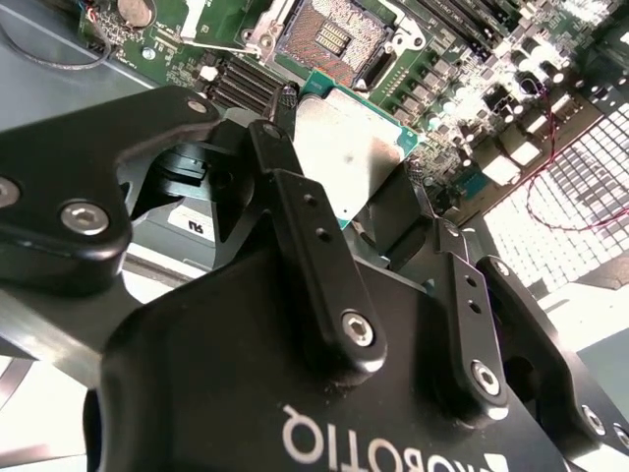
The dark square socket at (334, 40) sits deeper in the scene than the cpu at (350, 147), by 8.6 cm.
In camera coordinates, the point at (582, 50) has a depth of 24.8 cm.
As far as I can tell, the point at (51, 194) is 6.5 cm from the camera.
The scene depth at the point at (528, 205) is 26.6 cm.
From where the picture was taken, the point at (427, 233) is about 13.5 cm away.
Relative to the camera, the point at (255, 386) sits at a depth of 6.1 cm.
Between the cpu at (350, 147) and the dark square socket at (334, 40), the distance is 12.2 cm.
The point at (60, 76) has a depth from the camera of 22.8 cm.
